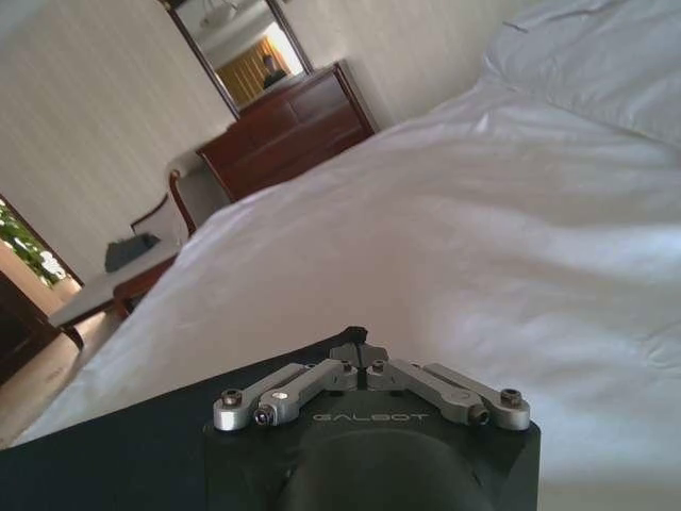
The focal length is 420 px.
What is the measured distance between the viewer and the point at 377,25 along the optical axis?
9.445 feet

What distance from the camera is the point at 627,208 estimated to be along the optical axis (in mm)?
380

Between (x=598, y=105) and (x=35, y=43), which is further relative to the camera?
(x=35, y=43)

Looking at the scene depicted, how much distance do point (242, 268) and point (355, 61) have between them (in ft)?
8.598

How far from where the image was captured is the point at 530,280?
1.247 ft

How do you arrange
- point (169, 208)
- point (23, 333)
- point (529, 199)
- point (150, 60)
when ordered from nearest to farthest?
point (529, 199)
point (150, 60)
point (169, 208)
point (23, 333)

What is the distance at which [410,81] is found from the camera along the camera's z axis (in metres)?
3.022

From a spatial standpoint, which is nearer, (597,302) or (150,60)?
(597,302)

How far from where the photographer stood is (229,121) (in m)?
3.279

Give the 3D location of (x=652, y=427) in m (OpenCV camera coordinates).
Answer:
(0.179, 0.095, 0.234)

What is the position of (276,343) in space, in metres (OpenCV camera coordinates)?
(-0.074, 0.105, 0.522)

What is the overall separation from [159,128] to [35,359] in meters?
2.632

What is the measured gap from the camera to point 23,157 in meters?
3.576

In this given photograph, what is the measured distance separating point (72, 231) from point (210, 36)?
2239 millimetres

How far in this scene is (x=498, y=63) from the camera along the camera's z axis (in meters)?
1.079

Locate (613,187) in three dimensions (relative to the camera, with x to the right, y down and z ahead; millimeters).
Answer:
(283, -73, 421)

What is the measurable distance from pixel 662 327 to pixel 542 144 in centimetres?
41.0

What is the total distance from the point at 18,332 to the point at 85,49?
9.435 feet

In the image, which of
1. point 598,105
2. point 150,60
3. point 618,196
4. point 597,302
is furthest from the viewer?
point 150,60

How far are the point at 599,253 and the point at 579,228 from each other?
0.041 metres

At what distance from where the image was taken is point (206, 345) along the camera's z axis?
62.1cm

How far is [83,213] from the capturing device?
148.60 inches
